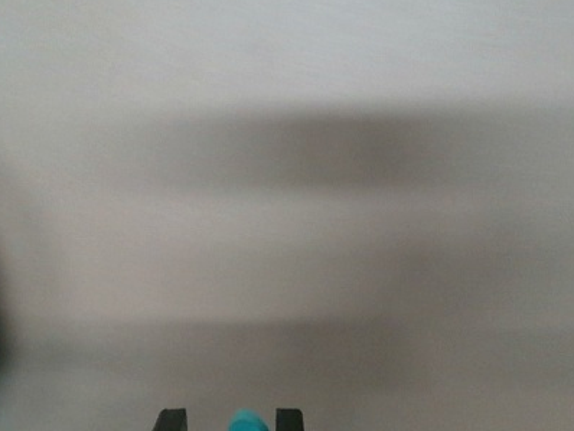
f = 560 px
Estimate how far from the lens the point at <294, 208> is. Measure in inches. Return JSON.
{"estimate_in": 8.8}

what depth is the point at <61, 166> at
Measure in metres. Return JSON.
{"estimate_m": 0.229}

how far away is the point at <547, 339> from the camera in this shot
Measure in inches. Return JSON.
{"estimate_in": 9.0}

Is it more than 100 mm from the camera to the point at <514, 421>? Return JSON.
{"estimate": true}

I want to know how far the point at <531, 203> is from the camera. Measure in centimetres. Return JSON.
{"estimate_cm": 21.4}

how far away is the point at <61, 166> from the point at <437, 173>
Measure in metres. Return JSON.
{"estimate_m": 0.151}

